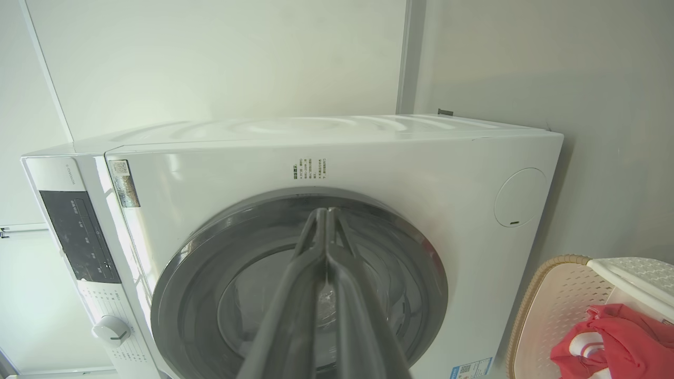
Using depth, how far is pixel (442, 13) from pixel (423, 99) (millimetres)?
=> 273mm.
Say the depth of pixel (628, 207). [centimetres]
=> 37.1cm.
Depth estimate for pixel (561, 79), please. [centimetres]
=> 46.3cm.
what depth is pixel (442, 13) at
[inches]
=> 32.7in.
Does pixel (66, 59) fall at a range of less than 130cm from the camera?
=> Yes.
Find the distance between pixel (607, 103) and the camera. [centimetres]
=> 39.0cm.
